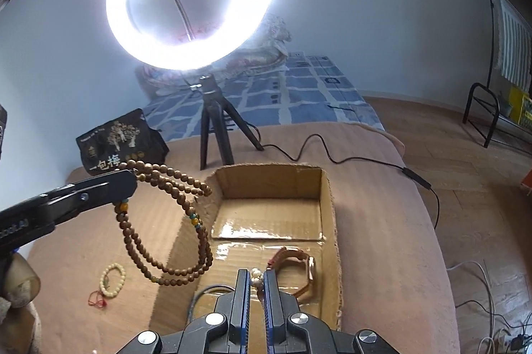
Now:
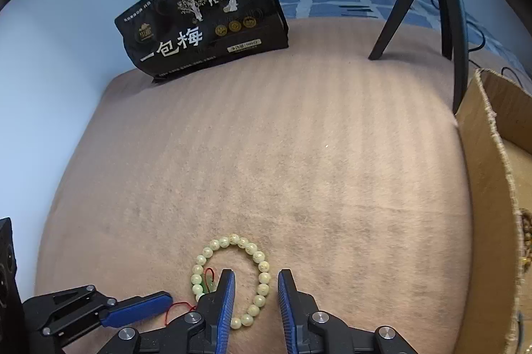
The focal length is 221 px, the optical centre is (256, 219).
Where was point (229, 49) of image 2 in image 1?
hidden
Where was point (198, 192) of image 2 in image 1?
[108, 247]
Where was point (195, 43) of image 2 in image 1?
[116, 164]
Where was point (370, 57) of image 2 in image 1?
[198, 168]
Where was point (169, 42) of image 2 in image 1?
[103, 161]
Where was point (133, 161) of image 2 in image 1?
[83, 231]
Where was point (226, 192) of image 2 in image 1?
[117, 246]
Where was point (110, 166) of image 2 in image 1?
[71, 233]
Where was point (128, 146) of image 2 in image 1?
[81, 223]
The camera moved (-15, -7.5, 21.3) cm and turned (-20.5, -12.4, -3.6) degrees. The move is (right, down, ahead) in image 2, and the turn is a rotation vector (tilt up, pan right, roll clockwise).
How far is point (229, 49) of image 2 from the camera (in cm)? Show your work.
Match in image 1: hidden, so can't triangulate
Estimated depth ≈ 23.1 cm
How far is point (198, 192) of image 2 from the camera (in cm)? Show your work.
Match in image 1: (108, 247)
Lens distortion: too large to triangulate
Estimated depth ≈ 18.2 cm
